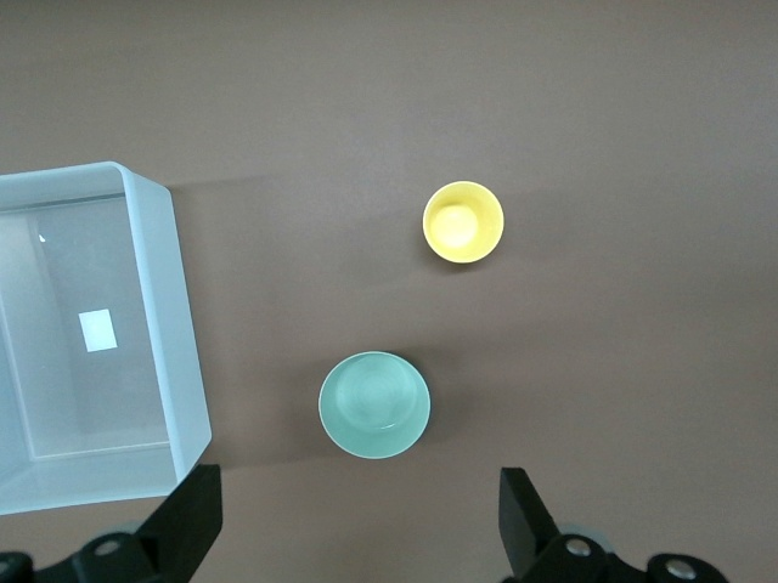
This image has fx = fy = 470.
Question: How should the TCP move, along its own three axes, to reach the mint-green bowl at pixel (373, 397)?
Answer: left: 1.3 centimetres / down: 9.0 centimetres / forward: 38.3 centimetres

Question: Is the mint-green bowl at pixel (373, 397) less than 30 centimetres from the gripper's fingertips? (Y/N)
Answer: N

